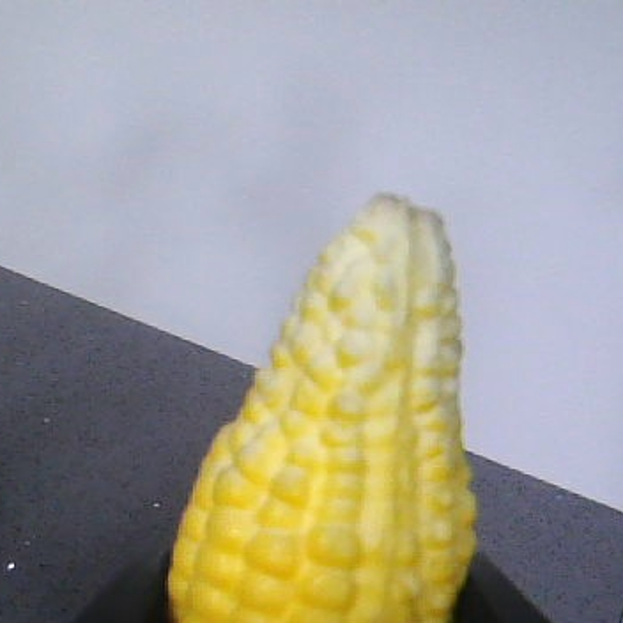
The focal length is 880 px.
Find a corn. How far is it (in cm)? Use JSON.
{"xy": [326, 538], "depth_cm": 9.1}
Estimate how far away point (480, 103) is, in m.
0.575
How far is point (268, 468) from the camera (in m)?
0.096
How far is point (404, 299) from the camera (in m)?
0.097
